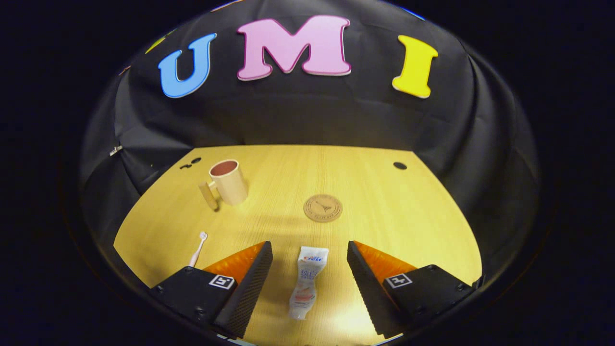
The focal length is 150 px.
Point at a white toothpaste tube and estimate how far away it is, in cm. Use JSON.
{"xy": [306, 282], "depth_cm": 20.2}
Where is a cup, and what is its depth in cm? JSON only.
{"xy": [228, 182], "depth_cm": 32.0}
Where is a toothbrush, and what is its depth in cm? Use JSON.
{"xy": [194, 259], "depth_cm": 20.7}
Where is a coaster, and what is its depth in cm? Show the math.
Pixel: (323, 208)
Opposite edges: (303, 208), (342, 208)
Span in the image = 342 - 303 = 39 px
Physical span ~ 9.0 cm
Distance = focal length * physical span / span in the image = 150 * 9.0 / 39 = 34.6 cm
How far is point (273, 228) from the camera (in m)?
0.305
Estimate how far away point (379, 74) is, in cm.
36.3
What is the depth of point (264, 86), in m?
0.420
